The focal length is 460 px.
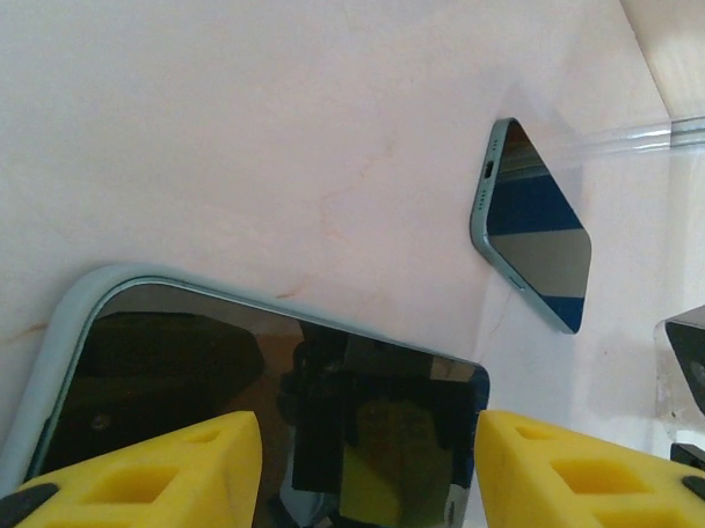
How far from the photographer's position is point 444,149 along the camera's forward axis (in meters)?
0.188

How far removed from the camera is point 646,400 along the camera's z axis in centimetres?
53.6

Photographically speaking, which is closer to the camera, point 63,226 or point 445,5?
point 63,226

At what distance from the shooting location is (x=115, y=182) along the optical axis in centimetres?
9.5

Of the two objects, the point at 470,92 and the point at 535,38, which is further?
the point at 535,38

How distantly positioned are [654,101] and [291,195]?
1.859 ft

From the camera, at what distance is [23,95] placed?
0.271 feet

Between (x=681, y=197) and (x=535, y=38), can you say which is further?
(x=681, y=197)

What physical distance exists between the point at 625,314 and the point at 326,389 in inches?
16.41

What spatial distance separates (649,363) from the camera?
54.8cm

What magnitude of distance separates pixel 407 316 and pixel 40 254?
11.9cm

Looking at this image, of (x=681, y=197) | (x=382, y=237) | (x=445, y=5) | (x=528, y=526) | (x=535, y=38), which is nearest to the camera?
(x=528, y=526)

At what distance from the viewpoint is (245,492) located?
0.084 meters

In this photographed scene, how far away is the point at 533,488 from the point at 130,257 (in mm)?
87

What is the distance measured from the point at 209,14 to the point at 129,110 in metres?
0.033

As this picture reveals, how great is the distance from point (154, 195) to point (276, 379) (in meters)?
0.052

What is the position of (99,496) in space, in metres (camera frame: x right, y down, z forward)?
(-0.036, 0.033, 0.064)

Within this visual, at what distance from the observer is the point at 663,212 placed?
57.9cm

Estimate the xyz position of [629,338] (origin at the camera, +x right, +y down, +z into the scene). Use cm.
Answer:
(28.2, 7.6, 45.6)

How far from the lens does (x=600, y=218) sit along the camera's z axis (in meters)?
0.364

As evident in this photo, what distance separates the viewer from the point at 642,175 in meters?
0.485

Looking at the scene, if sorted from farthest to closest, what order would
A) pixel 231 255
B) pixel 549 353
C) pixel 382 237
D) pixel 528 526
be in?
pixel 549 353
pixel 382 237
pixel 231 255
pixel 528 526

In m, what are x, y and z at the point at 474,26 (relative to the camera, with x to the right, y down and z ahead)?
(0.055, -0.108, 0.205)
